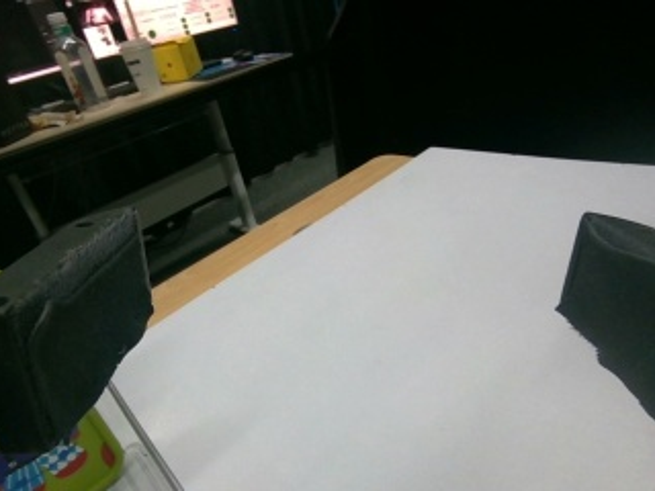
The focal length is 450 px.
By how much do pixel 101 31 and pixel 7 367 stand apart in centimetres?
173.2

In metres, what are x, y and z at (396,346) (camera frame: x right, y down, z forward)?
(0.051, 0.076, 0.332)

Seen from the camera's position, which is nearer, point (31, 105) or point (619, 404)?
point (619, 404)

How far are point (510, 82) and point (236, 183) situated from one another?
1190 mm

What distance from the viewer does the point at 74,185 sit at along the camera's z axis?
171.8cm

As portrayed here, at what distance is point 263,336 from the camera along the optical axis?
1.217 feet

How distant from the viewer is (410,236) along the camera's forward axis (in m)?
0.463

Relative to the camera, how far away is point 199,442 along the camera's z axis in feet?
0.953

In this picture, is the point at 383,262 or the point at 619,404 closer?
the point at 619,404

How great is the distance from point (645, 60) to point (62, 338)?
986 millimetres

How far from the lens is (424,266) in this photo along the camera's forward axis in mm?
411

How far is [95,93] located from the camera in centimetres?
124.7

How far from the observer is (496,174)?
542mm

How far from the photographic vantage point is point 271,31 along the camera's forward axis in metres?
2.282

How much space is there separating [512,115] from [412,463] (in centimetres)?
98.3

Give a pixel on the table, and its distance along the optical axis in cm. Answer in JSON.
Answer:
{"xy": [422, 338], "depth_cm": 33.3}

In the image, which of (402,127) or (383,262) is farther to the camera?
(402,127)

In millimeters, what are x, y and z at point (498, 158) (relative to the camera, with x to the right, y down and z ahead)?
(224, -114, 584)
